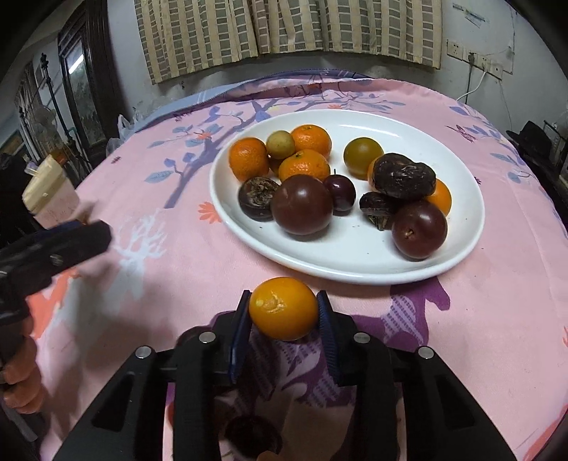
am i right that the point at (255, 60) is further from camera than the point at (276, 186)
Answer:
Yes
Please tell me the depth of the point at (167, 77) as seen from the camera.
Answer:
About 31.7 in
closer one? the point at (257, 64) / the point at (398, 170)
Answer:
The point at (398, 170)
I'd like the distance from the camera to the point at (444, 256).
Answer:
About 4.4 in
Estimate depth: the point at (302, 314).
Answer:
About 3.9 in
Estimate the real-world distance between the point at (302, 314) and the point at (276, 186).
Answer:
About 4.0 in
